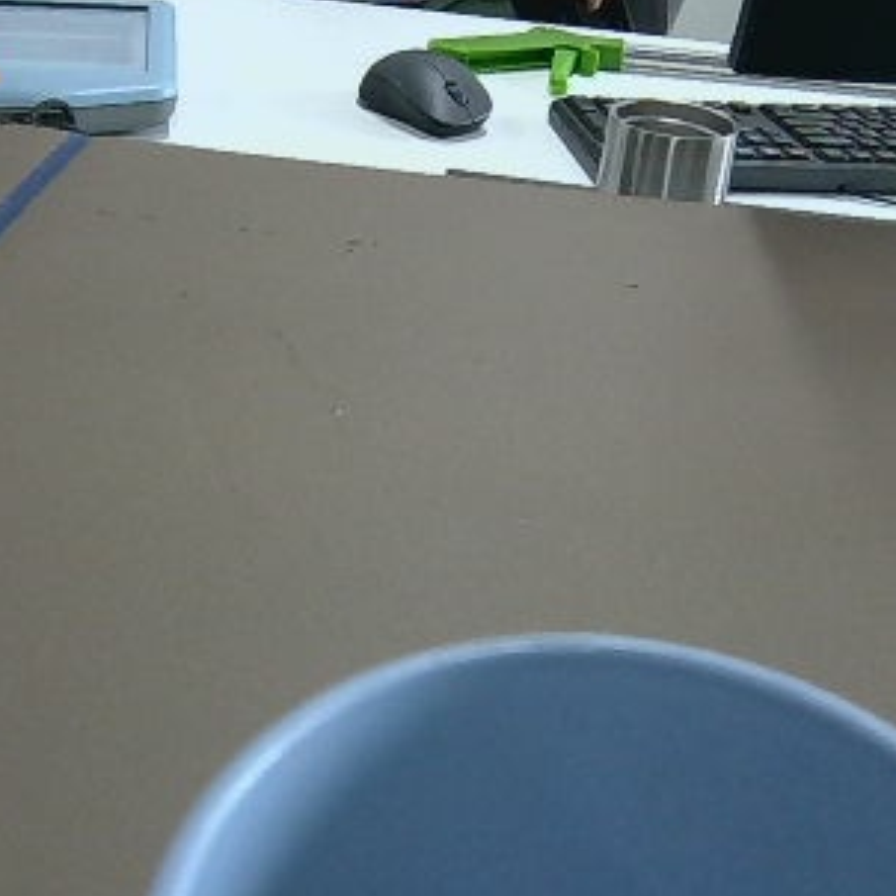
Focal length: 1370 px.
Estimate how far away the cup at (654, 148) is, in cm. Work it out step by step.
Real size ≈ 5.5 cm
Edge pixels: (604, 144), (731, 156)
Size in the image = √((731 - 604)² + (156 - 144)²) = 128 px
Distance = focal length × real size / size in the image = 1370 × 5.5 / 128 = 58.9 cm
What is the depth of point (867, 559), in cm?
35.1
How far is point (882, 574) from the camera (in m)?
0.345
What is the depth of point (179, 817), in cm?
25.4
